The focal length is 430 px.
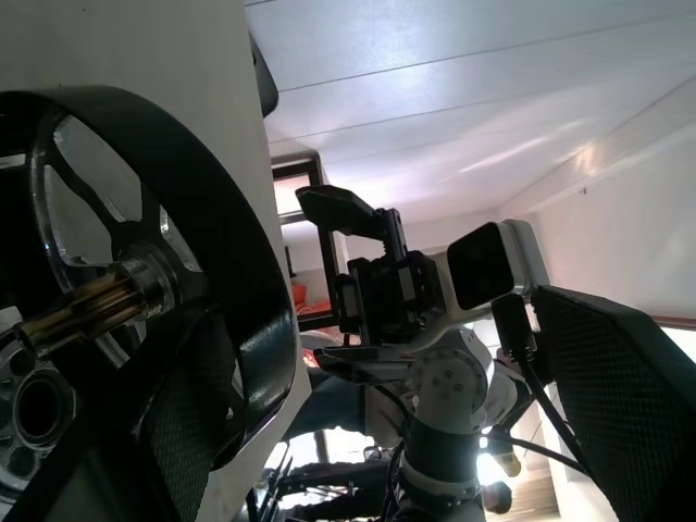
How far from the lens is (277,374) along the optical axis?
101 millimetres

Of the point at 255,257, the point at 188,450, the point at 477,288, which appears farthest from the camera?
the point at 477,288

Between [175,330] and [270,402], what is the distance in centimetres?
3.8

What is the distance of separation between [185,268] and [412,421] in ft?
0.790

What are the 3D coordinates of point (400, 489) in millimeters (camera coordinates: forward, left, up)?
(315, -40, -168)

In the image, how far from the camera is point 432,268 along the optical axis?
244mm

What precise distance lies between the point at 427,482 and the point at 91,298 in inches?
10.62

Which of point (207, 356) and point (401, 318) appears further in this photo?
point (401, 318)

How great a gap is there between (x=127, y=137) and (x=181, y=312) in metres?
0.038

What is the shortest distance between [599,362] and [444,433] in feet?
0.776

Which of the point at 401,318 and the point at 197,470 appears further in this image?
the point at 401,318

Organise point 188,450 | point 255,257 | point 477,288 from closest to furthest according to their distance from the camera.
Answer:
point 188,450
point 255,257
point 477,288

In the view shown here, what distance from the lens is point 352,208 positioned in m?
0.228

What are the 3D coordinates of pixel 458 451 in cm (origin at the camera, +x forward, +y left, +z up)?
(28.9, -7.6, -12.8)

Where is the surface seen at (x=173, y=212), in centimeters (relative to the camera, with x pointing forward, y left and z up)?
(8.4, 3.4, 1.0)

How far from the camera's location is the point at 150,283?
0.101m

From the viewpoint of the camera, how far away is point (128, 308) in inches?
3.77

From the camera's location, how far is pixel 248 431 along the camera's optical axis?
0.097 metres

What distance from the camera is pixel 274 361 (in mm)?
99

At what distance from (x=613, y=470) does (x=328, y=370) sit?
0.134 metres

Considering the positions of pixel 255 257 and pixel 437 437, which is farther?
pixel 437 437

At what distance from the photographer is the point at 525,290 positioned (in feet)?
0.694

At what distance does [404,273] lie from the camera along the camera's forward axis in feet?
0.791
